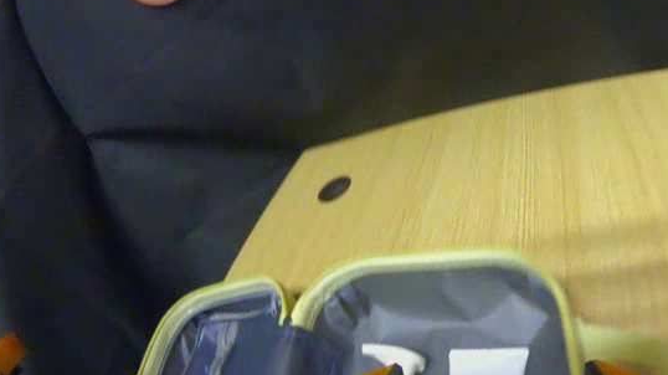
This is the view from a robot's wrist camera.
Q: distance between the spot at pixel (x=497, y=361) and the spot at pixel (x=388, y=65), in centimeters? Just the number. 39.3
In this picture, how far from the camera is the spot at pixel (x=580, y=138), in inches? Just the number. 14.6
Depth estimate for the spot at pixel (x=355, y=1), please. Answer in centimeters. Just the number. 40.6
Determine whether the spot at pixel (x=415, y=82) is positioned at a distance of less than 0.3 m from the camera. No
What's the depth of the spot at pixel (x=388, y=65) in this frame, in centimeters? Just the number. 47.4
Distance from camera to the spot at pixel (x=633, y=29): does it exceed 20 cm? Yes
